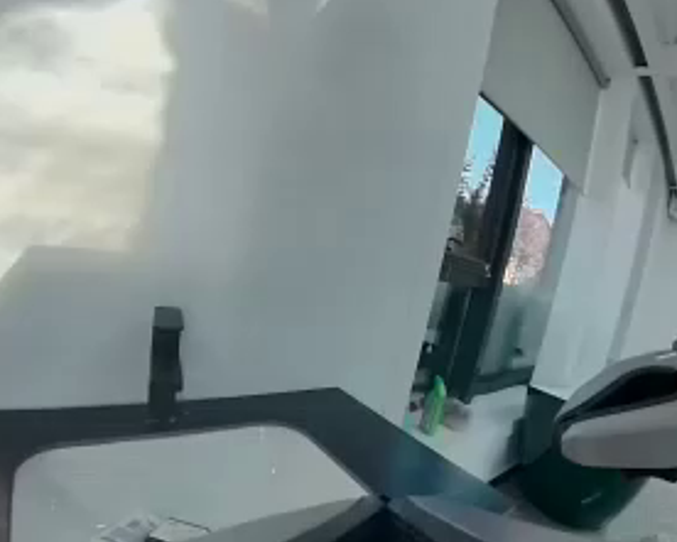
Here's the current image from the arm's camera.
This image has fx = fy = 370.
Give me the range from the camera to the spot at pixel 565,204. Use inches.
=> Depth: 76.3 in.
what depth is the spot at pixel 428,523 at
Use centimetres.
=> Estimated at 7.8 cm.
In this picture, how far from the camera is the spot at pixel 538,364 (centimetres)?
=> I'd estimate 195.6 cm.
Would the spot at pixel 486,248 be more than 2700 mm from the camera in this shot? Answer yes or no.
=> no
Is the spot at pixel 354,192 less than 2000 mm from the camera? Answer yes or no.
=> yes
